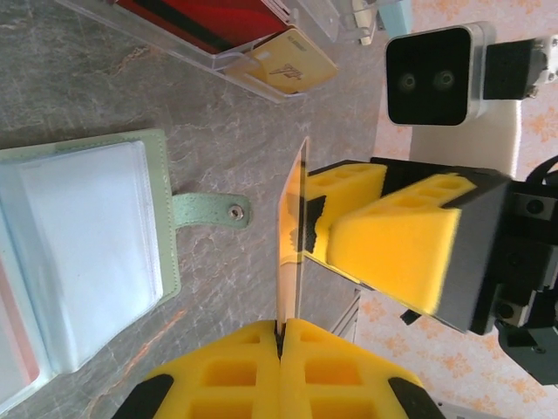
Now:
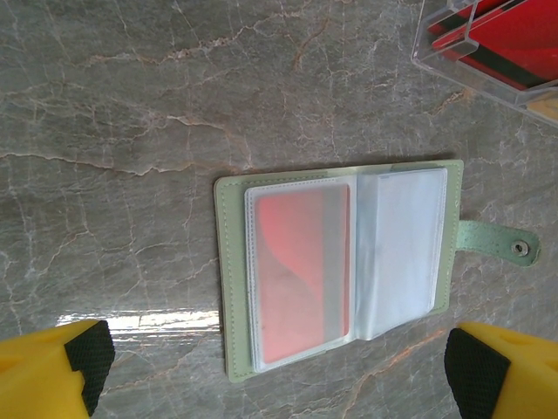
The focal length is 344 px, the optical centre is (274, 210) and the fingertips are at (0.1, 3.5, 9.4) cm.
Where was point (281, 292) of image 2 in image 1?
out of view
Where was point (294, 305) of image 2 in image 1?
out of view
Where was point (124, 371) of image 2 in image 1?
out of view
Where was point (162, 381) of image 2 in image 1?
out of view
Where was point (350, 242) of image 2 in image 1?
[2, 260]
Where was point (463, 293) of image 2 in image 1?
[198, 267]
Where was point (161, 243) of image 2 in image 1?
out of view
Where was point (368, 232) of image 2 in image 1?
[31, 242]
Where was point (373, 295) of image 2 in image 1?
[64, 318]
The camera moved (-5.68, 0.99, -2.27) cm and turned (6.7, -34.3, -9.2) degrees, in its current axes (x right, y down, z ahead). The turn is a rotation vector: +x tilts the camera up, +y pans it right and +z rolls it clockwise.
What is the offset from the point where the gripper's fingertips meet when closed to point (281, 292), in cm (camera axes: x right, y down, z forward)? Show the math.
In image 1: out of view, so can't triangulate
Depth ≈ 17.2 cm
Right of the camera = (x − centre x) × depth / focal length = (281 − 274) × 17.2 / 344 = 0.3 cm
Down from the camera = (y − centre y) × depth / focal length = (292 − 210) × 17.2 / 344 = 4.1 cm
From the fingertips = (right, down, depth) − fingertips = (0.3, 4.1, 17.2) − (0.1, 3.5, 9.4) = (0.2, 0.6, 7.8) cm
Is that point where the fingertips would close? no
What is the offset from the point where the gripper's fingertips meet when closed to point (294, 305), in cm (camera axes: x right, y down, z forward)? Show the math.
In image 1: out of view, so can't triangulate
Depth ≈ 17.6 cm
Right of the camera = (x − centre x) × depth / focal length = (294 − 274) × 17.6 / 344 = 1.0 cm
Down from the camera = (y − centre y) × depth / focal length = (305 − 210) × 17.6 / 344 = 4.9 cm
From the fingertips = (right, down, depth) − fingertips = (1.0, 4.9, 17.6) − (0.1, 3.5, 9.4) = (0.9, 1.4, 8.2) cm
Is that point where the fingertips would close? no
